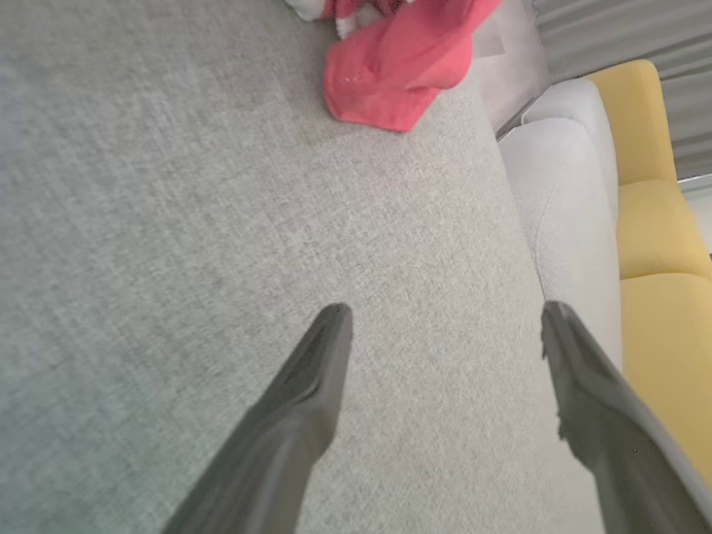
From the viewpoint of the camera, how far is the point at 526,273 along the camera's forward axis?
14.03 inches

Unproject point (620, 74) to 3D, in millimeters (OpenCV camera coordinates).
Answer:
(1426, -1060, 2393)

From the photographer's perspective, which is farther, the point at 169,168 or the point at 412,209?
the point at 412,209

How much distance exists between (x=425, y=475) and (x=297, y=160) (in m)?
0.13

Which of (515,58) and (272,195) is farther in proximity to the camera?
(515,58)

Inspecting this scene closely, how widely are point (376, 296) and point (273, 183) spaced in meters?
0.06

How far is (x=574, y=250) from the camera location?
28.40 inches

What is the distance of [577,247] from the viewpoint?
0.74 meters

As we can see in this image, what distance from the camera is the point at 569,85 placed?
7.247 ft

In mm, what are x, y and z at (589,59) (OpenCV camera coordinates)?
(1621, -1466, 3126)

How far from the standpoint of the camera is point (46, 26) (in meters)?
0.11

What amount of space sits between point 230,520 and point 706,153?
395.2 centimetres

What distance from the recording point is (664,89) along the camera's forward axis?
297.9 centimetres

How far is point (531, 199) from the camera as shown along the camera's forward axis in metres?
0.74

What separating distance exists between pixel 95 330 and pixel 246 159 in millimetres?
60

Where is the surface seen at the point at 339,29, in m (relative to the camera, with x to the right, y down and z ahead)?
(-0.005, -0.086, 0.177)

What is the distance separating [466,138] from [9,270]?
0.822 ft

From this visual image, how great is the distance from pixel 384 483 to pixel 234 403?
6.8 centimetres

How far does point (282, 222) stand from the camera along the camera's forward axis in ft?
0.49

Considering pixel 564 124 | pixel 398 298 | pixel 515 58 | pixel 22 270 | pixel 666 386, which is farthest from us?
pixel 515 58

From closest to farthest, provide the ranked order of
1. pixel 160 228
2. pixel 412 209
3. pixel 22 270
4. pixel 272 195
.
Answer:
pixel 22 270, pixel 160 228, pixel 272 195, pixel 412 209

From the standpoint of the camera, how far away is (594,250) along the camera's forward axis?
87.7 cm

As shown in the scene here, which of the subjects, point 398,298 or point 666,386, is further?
point 666,386
